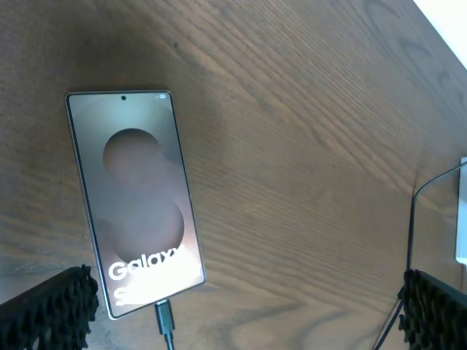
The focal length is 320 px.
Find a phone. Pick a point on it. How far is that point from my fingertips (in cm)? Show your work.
Where the fingertips would meet: at (251, 287), depth ≈ 9.5 cm
Phone: at (123, 122), depth ≈ 23.3 cm
Forward = object depth - fingertip depth = 23.3 - 9.5 = 13.8 cm
Right of the fingertips ≈ -9.6 cm
Down from the fingertips ≈ -7.3 cm
Straight-line distance = √(forward² + right² + down²) = √(13.8² + (-9.6)² + (-7.3)²) = 18.3 cm
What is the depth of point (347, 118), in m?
0.413
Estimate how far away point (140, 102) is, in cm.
24.1
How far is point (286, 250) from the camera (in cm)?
33.4
